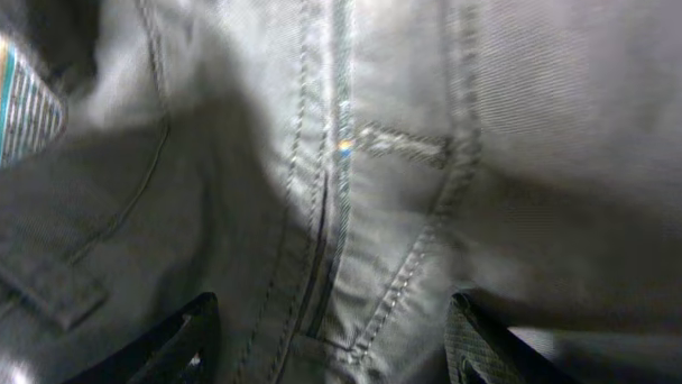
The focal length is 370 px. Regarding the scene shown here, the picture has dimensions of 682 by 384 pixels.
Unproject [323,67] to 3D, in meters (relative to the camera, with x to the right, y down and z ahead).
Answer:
(-0.006, -0.040, 0.117)

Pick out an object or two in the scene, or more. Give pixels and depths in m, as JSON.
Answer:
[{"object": "grey cloth", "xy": [427, 158], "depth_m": 0.104}]

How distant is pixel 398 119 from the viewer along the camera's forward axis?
0.11m

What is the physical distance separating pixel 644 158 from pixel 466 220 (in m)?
0.04

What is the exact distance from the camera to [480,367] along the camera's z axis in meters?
0.08

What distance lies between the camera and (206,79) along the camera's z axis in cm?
14.6

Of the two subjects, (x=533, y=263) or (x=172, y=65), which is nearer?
(x=533, y=263)

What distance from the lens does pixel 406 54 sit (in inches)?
4.08

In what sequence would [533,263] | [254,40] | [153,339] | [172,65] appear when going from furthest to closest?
[172,65]
[254,40]
[533,263]
[153,339]

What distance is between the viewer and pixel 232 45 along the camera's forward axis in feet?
0.45

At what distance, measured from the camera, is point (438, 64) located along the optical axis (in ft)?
0.33

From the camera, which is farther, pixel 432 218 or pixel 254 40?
pixel 254 40

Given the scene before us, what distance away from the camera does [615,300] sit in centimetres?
8.3

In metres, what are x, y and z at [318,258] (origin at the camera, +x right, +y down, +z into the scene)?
(-0.008, 0.023, 0.124)

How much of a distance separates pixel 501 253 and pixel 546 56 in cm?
4.9

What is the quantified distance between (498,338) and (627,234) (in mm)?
37

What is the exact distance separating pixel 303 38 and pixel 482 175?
0.07 metres

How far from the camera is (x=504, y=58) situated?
0.295 ft
